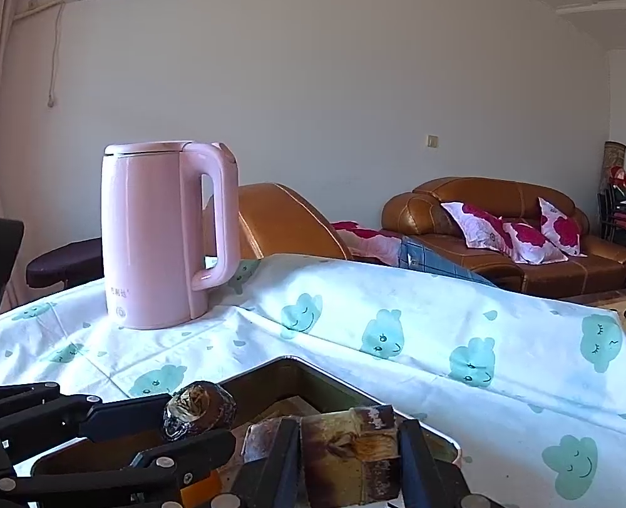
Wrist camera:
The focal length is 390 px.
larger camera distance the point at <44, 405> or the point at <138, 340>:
point at <138, 340>
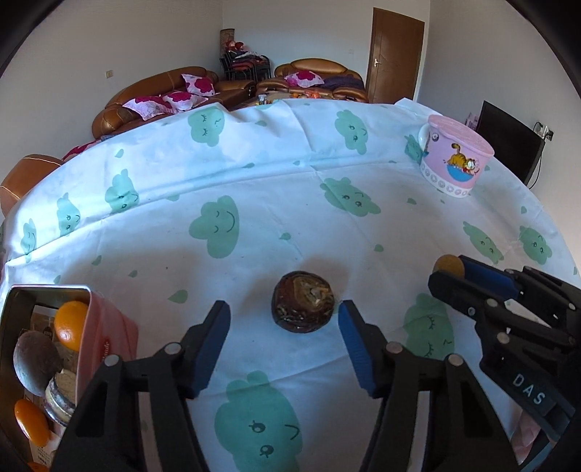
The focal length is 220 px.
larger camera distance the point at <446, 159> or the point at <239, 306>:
point at <446, 159>
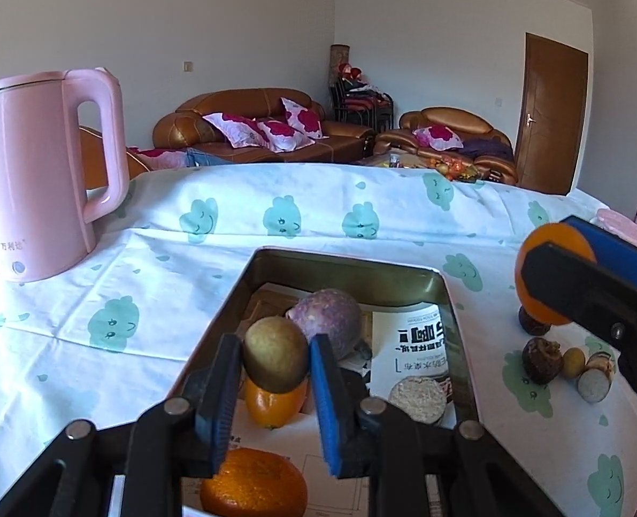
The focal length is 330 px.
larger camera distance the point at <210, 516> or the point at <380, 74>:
point at <380, 74>
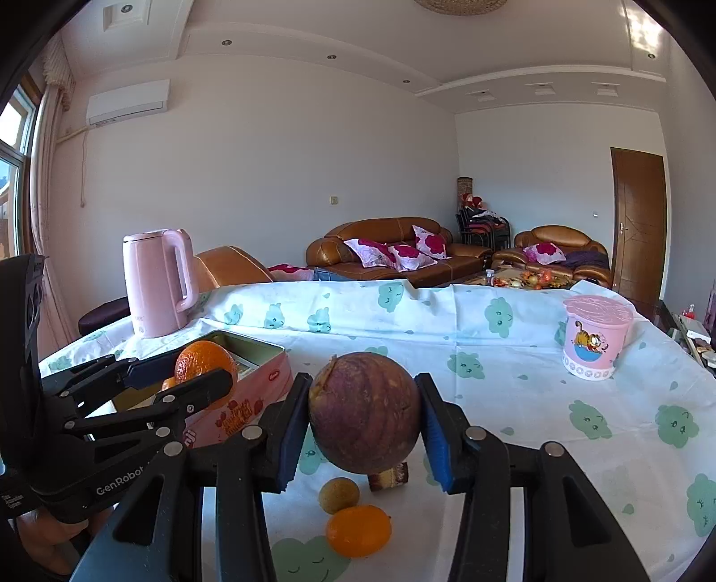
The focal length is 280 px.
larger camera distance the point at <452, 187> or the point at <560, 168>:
point at <452, 187>
